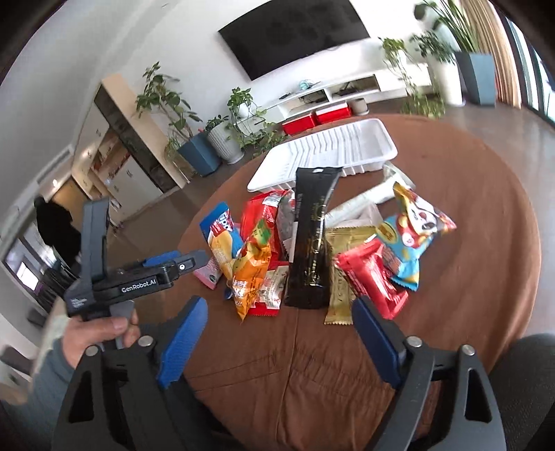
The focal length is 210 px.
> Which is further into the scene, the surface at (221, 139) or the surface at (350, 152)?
Probably the surface at (221, 139).
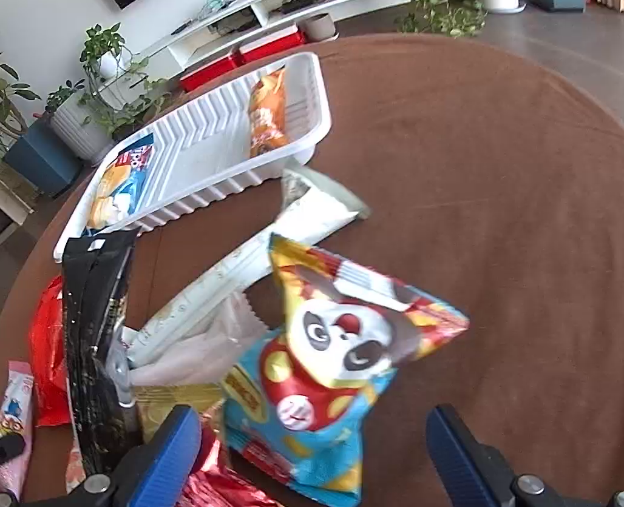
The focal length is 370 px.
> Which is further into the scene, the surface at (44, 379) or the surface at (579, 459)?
Probably the surface at (44, 379).
